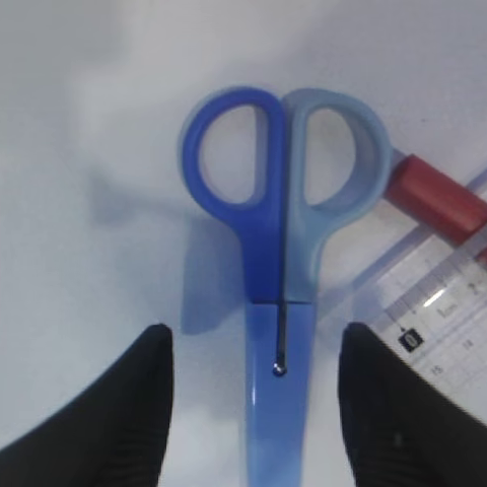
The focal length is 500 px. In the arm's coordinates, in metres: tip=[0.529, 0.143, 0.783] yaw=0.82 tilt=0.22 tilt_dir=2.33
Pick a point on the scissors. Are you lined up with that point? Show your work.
Scissors: pixel (279, 305)
Where the gripper would land: (255, 346)
Error right in the picture ≈ 0.006 m
Error up in the picture ≈ 0.010 m
Picture right, in the arm's axes = (cos(yaw), sin(yaw)) = (cos(0.82), sin(0.82)) = (0.682, 0.731)
Picture up, in the arm's axes = (-sin(yaw), cos(yaw)) = (-0.731, 0.682)
Move = error right × picture right + error up × picture up = 0.006 × (0.682, 0.731) + 0.010 × (-0.731, 0.682) = (-0.003, 0.011) m
Target = tip + move = (0.529, 0.143) + (-0.003, 0.011) = (0.526, 0.154) m
Length of the move = √((-0.003)² + 0.011²) = 0.011 m
Lined up (within 0.02 m)? 0.011 < 0.02, so yes
